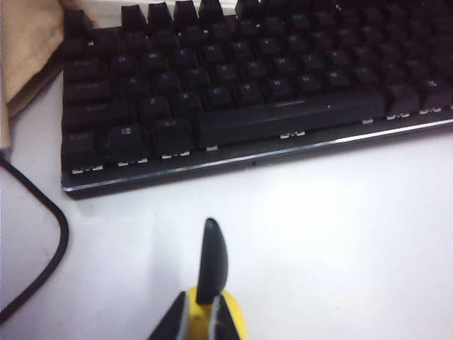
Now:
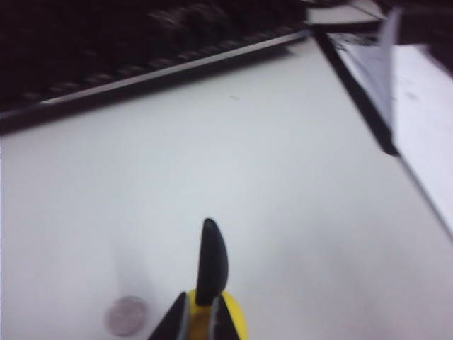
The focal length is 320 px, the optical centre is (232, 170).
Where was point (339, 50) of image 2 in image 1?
out of view
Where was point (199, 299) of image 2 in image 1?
on the gripper
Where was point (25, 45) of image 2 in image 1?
[366, 67]
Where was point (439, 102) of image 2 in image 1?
out of view
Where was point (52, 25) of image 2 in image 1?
[386, 47]
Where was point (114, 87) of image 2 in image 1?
[442, 122]
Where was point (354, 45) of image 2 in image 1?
out of view
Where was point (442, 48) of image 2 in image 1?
out of view
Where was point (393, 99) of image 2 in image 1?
out of view
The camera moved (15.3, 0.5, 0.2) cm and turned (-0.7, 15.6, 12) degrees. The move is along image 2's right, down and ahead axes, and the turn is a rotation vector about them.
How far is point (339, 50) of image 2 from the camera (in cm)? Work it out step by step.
Same point in image 1: out of view, so can't triangulate
Estimated depth: about 35.1 cm
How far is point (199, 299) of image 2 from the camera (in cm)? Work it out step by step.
Same point in image 1: it moves with the camera, so can't triangulate
Estimated depth: about 9.3 cm
